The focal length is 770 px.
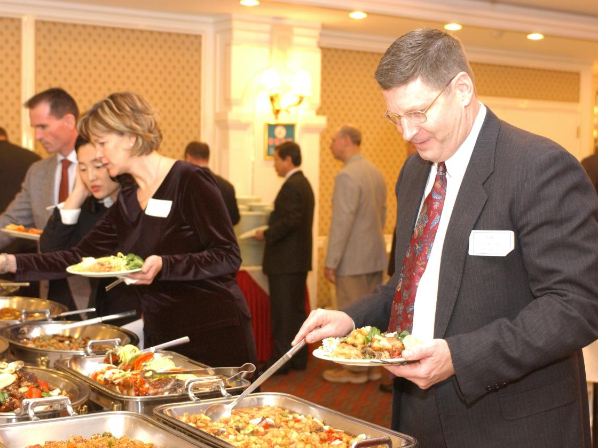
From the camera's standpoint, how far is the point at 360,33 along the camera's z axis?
6947 millimetres

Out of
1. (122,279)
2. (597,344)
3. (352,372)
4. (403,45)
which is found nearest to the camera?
(403,45)

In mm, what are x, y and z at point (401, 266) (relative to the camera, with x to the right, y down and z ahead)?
(215, 90, 1622)

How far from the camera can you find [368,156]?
7299 millimetres

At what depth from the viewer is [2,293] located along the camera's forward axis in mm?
3069

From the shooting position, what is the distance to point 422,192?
1.65m

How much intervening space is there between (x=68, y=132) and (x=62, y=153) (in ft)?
0.38

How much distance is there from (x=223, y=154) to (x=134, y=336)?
156 inches

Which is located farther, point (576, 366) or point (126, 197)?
point (126, 197)

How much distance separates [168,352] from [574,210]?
1.18 meters

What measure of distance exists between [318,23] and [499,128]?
5102mm

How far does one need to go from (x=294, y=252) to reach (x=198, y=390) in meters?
3.34

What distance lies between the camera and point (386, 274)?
22.4ft

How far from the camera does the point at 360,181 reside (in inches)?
200

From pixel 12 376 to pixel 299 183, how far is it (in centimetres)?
344

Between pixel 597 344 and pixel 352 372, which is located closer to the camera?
pixel 597 344

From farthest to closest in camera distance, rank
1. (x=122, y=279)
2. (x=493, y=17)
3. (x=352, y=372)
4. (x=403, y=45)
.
(x=493, y=17) > (x=352, y=372) > (x=122, y=279) > (x=403, y=45)

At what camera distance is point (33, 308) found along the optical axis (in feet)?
9.41

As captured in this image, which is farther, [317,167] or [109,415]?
[317,167]

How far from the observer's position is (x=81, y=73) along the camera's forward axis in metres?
5.87

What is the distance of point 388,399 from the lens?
4568 mm

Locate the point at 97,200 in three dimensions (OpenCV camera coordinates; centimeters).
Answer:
(-81, -10, 310)

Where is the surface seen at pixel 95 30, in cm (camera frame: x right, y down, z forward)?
(-155, -149, 589)
